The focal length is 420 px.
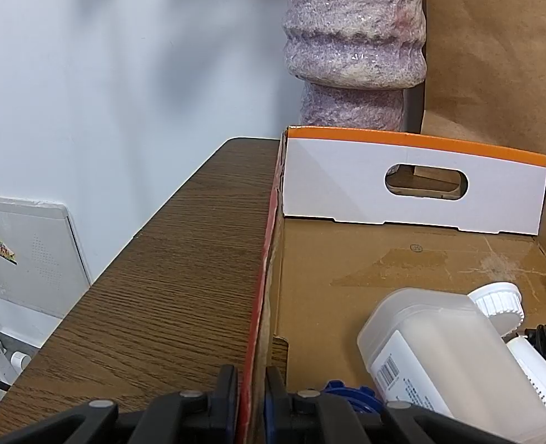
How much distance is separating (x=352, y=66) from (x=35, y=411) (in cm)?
33.2

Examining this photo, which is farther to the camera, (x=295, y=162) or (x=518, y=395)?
(x=295, y=162)

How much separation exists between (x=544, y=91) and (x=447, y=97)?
0.335 feet

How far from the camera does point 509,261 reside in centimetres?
28.5

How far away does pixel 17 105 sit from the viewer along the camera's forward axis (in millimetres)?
608

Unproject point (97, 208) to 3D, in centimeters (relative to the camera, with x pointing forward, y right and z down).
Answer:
(67.5, -30.3, -2.8)

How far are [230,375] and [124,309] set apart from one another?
0.161 m

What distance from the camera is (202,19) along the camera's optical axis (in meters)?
0.467

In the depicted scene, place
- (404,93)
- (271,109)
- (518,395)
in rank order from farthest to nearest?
(271,109), (404,93), (518,395)

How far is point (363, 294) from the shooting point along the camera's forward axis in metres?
0.257

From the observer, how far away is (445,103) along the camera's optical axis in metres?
0.385

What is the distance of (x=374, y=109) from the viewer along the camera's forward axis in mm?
362

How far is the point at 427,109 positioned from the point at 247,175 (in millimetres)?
198

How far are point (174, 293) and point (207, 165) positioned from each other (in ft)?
0.660

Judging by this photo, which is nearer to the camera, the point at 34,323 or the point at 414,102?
the point at 414,102

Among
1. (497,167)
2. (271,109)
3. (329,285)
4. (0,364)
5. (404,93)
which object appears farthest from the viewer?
(0,364)

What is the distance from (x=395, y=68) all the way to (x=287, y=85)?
0.603ft

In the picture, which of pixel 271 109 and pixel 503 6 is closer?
pixel 503 6

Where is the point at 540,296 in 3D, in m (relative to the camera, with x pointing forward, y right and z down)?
(0.250, 0.192, 0.047)

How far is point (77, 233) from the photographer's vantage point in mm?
724

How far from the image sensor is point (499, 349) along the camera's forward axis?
0.166 meters

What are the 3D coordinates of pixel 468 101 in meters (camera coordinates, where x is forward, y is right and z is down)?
(0.370, 0.194, -0.124)

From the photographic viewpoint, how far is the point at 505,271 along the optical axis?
0.899ft
